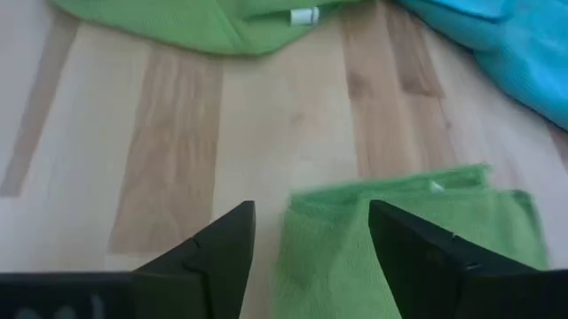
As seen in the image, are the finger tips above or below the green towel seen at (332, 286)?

above

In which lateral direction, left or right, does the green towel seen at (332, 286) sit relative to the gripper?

right

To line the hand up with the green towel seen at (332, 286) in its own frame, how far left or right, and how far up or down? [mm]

right 13 mm, down 56 mm

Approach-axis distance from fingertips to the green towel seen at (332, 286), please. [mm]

19 mm

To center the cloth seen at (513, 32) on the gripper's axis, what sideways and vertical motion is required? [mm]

right 171 mm, up 72 mm

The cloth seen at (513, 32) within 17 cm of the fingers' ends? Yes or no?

no

